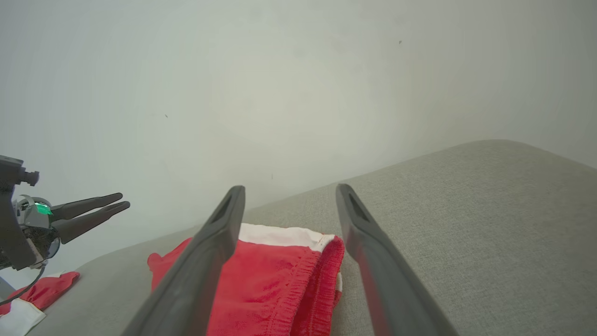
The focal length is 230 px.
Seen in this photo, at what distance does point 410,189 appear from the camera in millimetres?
338

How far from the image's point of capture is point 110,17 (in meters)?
0.50

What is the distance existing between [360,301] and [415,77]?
1.691 feet

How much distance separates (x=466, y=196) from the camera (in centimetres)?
28.6

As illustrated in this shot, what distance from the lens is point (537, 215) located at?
0.737 feet

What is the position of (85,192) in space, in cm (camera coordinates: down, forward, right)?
(1.9, 69.1, -67.4)

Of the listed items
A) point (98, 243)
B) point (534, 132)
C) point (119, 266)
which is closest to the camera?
point (119, 266)

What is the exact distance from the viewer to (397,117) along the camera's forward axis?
1.807 feet

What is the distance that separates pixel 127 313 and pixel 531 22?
93.1 cm

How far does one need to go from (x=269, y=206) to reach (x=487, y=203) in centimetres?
35.3

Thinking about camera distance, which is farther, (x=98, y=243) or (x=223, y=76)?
(x=98, y=243)

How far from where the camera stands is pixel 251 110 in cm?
56.6

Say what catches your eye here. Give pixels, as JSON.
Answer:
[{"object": "red-and-white scrap", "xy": [32, 298]}]

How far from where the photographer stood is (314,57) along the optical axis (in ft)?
1.68

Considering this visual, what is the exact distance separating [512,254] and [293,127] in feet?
1.58

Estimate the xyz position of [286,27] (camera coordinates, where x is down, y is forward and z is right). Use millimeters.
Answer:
(-350, 493, -27)

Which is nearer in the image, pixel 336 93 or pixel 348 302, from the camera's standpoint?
pixel 348 302

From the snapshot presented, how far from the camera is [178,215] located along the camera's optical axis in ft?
2.30
